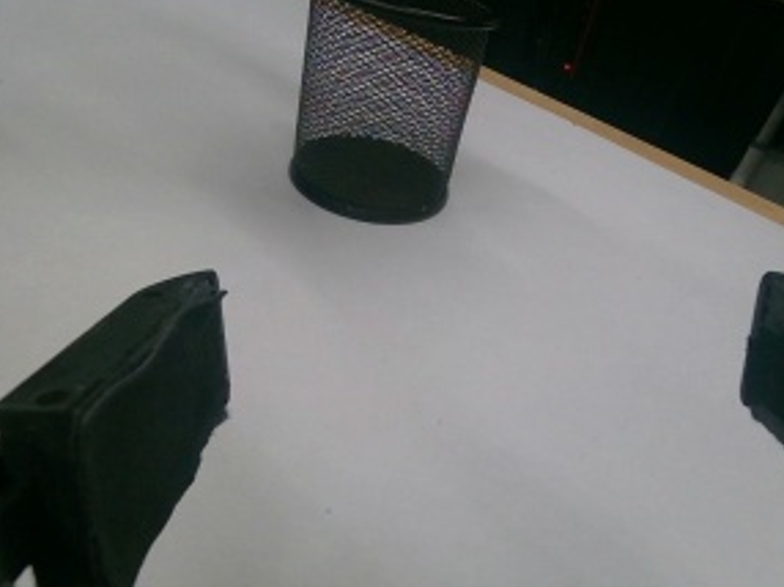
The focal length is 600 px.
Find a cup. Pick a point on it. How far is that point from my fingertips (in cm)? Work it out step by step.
Where the fingertips would meet: pixel (479, 292), depth ~ 11.2 cm
Cup: pixel (390, 94), depth ~ 25.3 cm
Ahead = object depth - fingertip depth = 25.3 - 11.2 = 14.1 cm
Right of the fingertips ~ -2.6 cm
Down from the fingertips ~ -7.5 cm
Total distance = sqrt(ahead**2 + right**2 + down**2) = sqrt(14.1**2 + (-2.6)**2 + (-7.5)**2) = 16.2 cm
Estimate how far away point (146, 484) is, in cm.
6.9
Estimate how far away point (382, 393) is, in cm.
19.9
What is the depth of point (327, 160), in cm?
27.4
